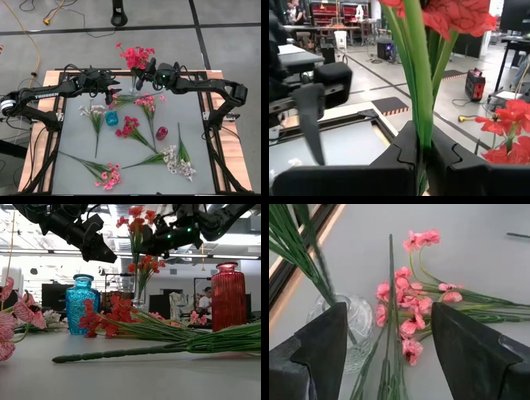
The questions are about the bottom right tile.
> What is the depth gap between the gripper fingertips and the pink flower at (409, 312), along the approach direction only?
Around 19.4 cm to go.
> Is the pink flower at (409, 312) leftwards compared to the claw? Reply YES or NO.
NO
